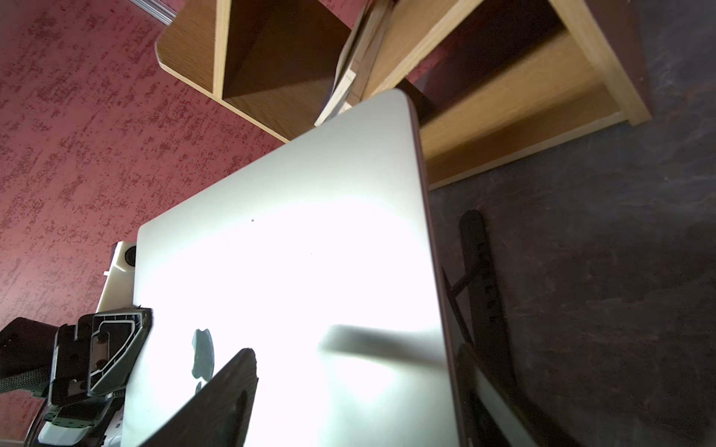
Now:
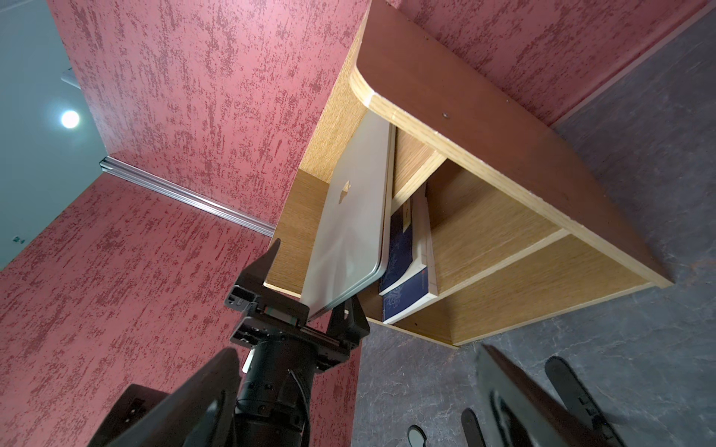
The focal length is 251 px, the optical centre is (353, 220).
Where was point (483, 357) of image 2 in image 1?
on the gripper
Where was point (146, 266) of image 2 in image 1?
[92, 71]
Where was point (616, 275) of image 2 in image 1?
[582, 109]
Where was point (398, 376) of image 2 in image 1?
hidden
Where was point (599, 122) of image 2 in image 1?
out of view
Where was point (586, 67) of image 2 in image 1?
out of view
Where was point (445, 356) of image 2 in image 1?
hidden
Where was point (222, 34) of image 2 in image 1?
out of view
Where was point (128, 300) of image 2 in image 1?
[74, 104]
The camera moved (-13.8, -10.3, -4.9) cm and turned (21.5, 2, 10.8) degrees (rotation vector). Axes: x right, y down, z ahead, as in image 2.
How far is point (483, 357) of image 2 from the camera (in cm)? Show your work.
Same point in image 1: it moves with the camera, so can't triangulate
Depth: about 9.0 cm
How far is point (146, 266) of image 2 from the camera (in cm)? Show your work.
Same point in image 1: (92, 71)
Lens distortion: small, but non-square pixels can throw off triangulation
Depth: about 78.6 cm
